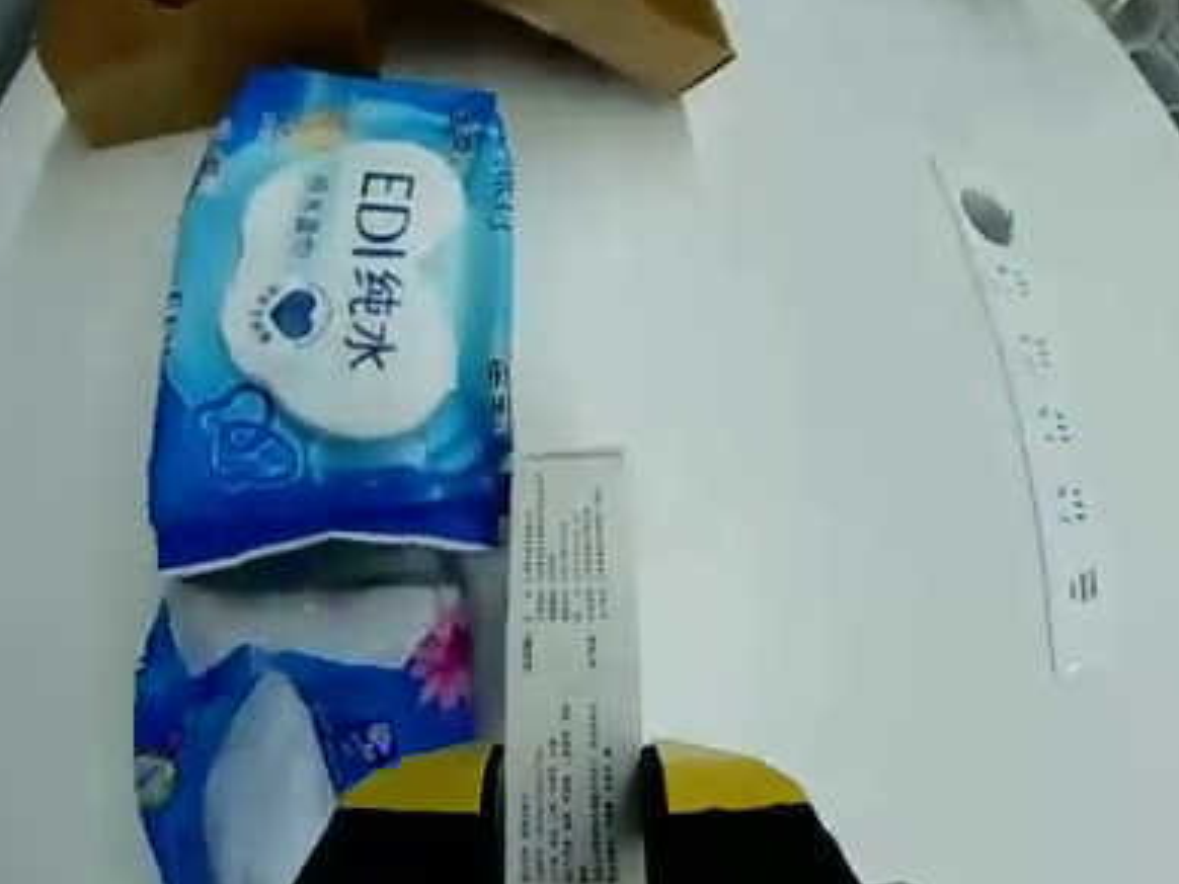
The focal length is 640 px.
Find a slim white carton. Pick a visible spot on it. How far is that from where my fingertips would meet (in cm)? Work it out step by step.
Where the fingertips would meet: pixel (627, 726), depth ~ 12.8 cm
Slim white carton: pixel (572, 691), depth ~ 12.0 cm
Ahead = object depth - fingertip depth = 12.0 - 12.8 = -0.8 cm
Right of the fingertips ~ -1.2 cm
Down from the fingertips ~ -1.1 cm
Straight-line distance = sqrt(ahead**2 + right**2 + down**2) = sqrt((-0.8)**2 + (-1.2)**2 + (-1.1)**2) = 1.8 cm
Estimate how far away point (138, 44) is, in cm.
17.4
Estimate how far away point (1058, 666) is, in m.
0.229
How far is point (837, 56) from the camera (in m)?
0.316
